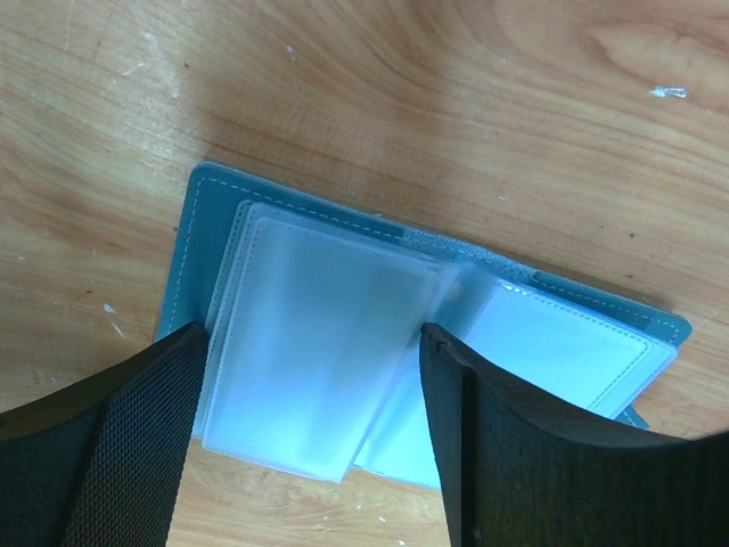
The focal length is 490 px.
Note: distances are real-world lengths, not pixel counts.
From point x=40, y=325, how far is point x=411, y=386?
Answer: 123 millimetres
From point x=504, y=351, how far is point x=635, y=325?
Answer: 43 millimetres
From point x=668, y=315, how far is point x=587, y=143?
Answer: 69 millimetres
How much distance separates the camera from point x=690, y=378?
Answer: 185 millimetres
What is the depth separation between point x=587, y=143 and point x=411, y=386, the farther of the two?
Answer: 32 millimetres
